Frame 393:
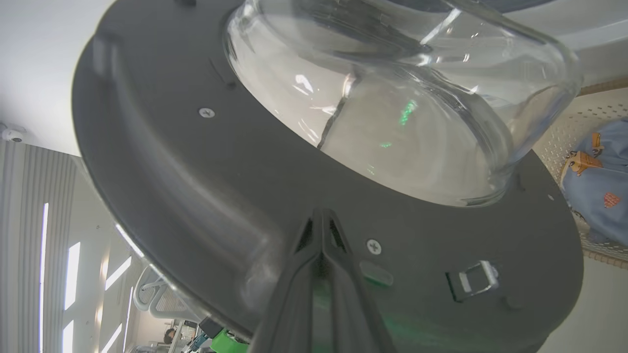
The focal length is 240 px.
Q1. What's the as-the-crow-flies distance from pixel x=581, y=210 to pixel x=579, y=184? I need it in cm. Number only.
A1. 4.2

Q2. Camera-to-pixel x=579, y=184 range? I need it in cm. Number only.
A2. 37.2

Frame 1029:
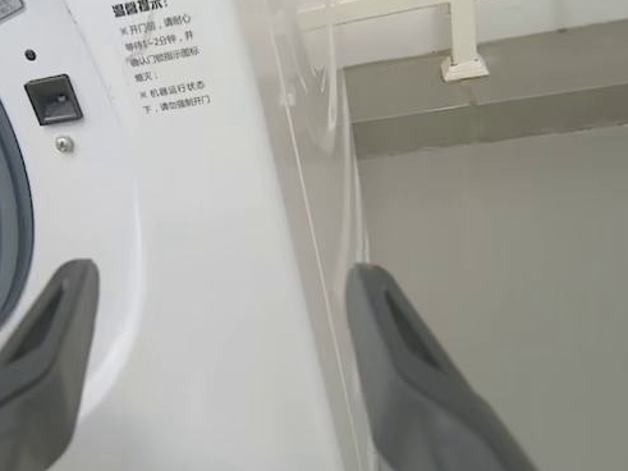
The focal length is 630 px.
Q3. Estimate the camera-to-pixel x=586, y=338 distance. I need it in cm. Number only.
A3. 70.8

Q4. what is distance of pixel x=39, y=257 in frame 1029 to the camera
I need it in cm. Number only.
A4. 32.0

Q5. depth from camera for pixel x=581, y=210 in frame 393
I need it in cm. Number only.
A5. 36.7

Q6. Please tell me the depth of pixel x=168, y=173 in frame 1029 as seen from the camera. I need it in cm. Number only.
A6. 26.1

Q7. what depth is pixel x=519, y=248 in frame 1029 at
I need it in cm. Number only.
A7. 84.0

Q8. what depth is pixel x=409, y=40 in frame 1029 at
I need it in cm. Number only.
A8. 109.9

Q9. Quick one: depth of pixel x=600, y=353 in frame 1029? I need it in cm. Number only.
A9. 68.8

